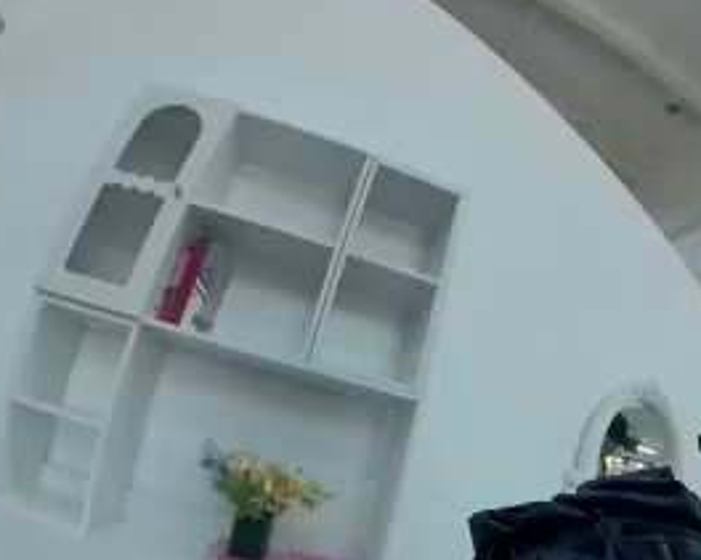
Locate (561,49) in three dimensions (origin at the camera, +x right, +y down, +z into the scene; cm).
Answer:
(239.4, -298.2, 441.4)

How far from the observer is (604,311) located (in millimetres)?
1456

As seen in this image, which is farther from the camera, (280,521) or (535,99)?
(535,99)

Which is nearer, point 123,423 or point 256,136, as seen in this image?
point 123,423

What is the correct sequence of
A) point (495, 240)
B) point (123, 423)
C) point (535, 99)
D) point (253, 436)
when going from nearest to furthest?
point (123, 423) → point (253, 436) → point (495, 240) → point (535, 99)

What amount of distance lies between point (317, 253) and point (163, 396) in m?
0.591

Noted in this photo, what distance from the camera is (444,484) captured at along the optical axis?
1.104 m

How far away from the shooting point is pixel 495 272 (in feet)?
4.628

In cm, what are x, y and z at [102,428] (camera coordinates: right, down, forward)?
(-57.5, 30.2, 82.8)

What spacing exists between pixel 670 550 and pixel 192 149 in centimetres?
122.8

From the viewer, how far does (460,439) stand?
3.823ft

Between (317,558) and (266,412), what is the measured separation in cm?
44.4

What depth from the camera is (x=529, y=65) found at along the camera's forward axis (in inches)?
182.97

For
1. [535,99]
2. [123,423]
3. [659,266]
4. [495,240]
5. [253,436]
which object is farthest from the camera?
[535,99]

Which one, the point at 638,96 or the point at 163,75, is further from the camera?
the point at 638,96

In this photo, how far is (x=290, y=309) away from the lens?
1.244 meters

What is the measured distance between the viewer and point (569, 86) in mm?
4627

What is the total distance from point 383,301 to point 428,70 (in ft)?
3.647

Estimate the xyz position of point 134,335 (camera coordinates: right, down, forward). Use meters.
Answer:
(-0.511, 0.111, 0.921)

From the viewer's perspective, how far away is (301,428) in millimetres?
1114

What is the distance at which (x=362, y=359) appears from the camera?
1.218 m

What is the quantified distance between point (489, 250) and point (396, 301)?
0.446 metres

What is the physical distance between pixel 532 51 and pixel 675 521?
18.746 feet
